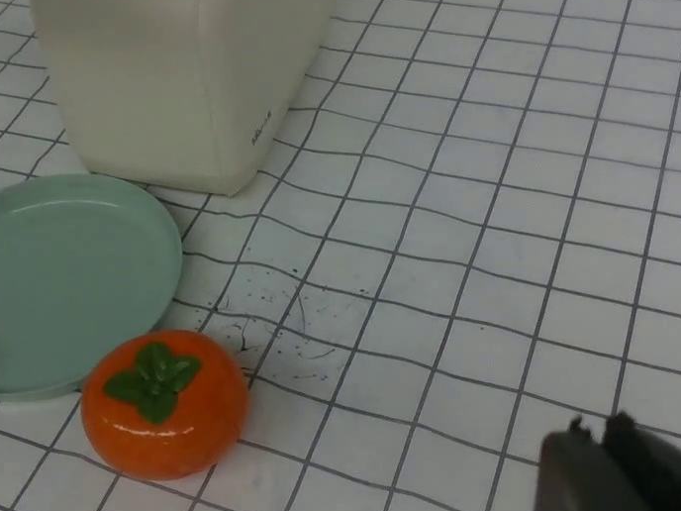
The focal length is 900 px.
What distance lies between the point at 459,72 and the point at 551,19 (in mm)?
97

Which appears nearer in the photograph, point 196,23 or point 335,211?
point 196,23

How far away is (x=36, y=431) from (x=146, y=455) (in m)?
0.102

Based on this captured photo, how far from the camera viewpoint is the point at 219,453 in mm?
465

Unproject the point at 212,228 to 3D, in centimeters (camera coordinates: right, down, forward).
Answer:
(-8.8, -1.9, 61.5)

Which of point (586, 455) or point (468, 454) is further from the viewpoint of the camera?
point (468, 454)

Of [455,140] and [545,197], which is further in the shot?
[455,140]

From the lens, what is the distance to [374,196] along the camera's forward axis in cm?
62.5

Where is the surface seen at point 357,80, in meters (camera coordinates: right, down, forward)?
(0.013, -0.137, 0.715)

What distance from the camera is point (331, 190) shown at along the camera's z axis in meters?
0.631

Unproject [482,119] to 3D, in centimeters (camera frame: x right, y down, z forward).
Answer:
(10.2, -9.9, 67.1)

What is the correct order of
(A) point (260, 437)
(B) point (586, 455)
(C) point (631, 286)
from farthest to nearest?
(C) point (631, 286)
(A) point (260, 437)
(B) point (586, 455)

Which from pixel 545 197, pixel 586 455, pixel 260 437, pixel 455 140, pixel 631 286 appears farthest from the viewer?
pixel 455 140

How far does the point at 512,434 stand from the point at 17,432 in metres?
0.282

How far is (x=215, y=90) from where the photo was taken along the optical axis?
0.538 m

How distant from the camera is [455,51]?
72.9 centimetres

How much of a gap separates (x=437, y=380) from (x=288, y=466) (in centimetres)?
9.9

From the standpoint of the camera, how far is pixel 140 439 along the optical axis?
445 millimetres

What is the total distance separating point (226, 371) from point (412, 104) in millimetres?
303

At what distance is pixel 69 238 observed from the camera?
0.610 meters

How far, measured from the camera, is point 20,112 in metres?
0.722

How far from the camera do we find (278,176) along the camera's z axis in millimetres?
645

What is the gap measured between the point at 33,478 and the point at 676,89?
1.676 feet
